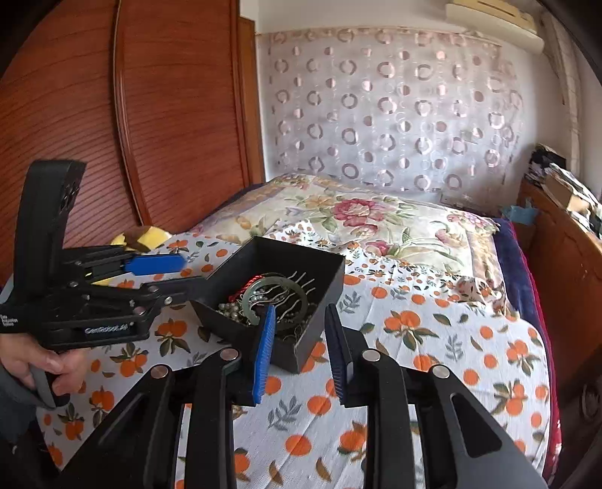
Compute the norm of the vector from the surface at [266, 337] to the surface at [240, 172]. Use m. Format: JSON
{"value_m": 1.338}
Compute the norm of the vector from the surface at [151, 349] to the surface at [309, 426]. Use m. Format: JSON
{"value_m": 0.199}
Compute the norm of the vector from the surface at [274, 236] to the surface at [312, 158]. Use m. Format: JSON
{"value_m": 1.502}
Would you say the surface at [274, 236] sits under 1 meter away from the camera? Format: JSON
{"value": true}
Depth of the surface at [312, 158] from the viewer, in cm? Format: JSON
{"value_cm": 204.8}
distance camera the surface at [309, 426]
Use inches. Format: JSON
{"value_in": 6.1}
